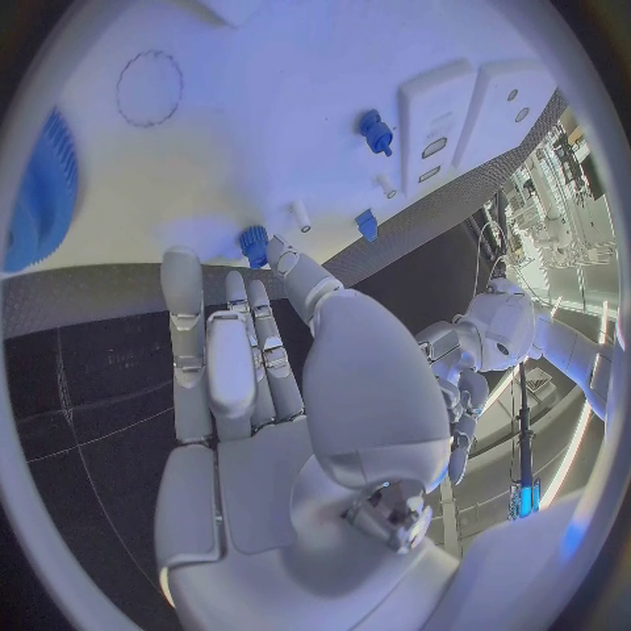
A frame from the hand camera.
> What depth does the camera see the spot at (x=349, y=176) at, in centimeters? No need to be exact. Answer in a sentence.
The range from the camera to the spot at (x=349, y=176) is 11 cm.
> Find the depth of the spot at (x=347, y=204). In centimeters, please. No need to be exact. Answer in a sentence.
In camera coordinates, the spot at (x=347, y=204) has a depth of 15 cm.
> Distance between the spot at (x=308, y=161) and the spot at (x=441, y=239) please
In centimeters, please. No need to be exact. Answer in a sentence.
As the crow flies, the spot at (x=308, y=161) to the spot at (x=441, y=239) is 69 cm.
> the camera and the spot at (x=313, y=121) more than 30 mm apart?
yes
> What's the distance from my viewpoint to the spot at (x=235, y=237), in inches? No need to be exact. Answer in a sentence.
The distance between the lens and the spot at (x=235, y=237) is 5 in.
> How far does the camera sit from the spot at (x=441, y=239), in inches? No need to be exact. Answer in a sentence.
The range from the camera to the spot at (x=441, y=239) is 21 in.
